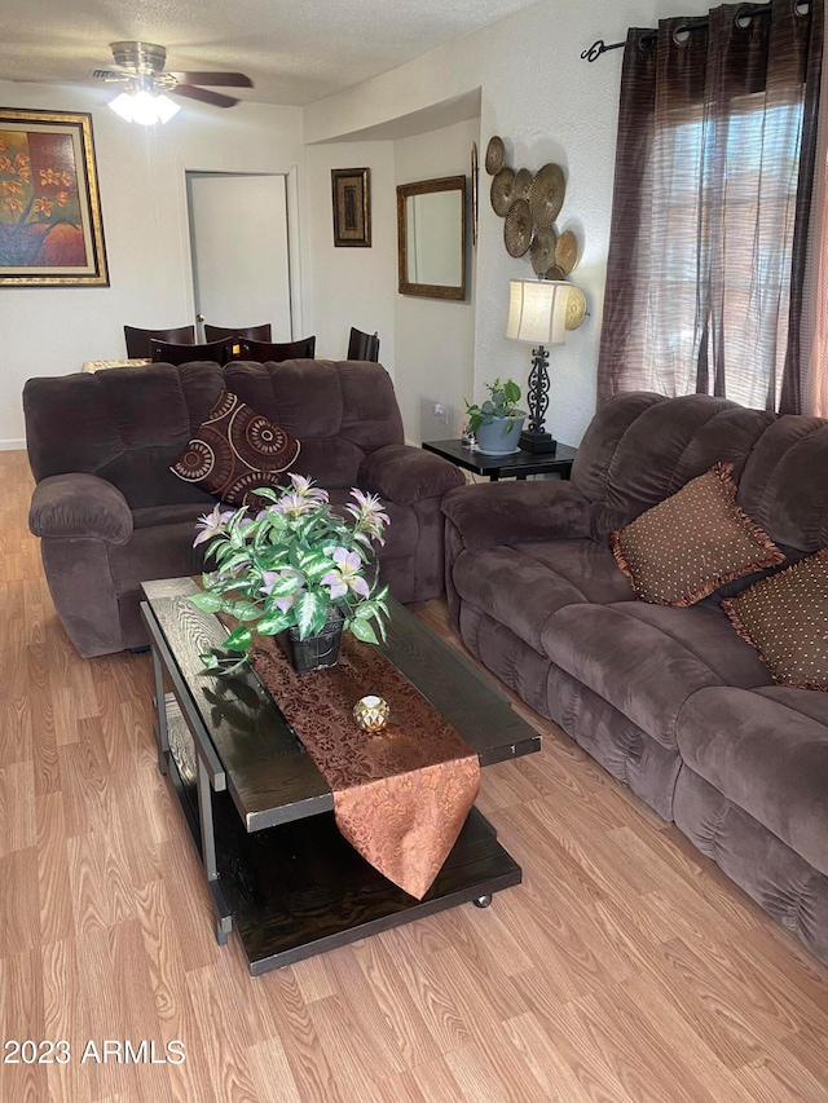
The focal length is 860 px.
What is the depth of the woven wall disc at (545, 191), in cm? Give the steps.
Edges: (553, 163), (542, 227)
True span ~ 29.0 cm
Span in pixels = sqrt((553 - 542)**2 + (227 - 163)**2) = 65 px
Distance = focal length * true span / span in pixels = 860 * 29.0 / 65 = 383.7 cm
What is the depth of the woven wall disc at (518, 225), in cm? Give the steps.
Edges: (519, 199), (519, 258)
True span ~ 28.0 cm
Span in pixels = 258 - 199 = 59 px
Distance = focal length * true span / span in pixels = 860 * 28.0 / 59 = 408.1 cm
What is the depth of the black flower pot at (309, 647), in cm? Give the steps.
Edges: (280, 648), (344, 617)
True span ~ 16.4 cm
Span in pixels = sqrt((344 - 280)**2 + (648 - 617)**2) = 71 px
Distance = focal length * true span / span in pixels = 860 * 16.4 / 71 = 198.6 cm
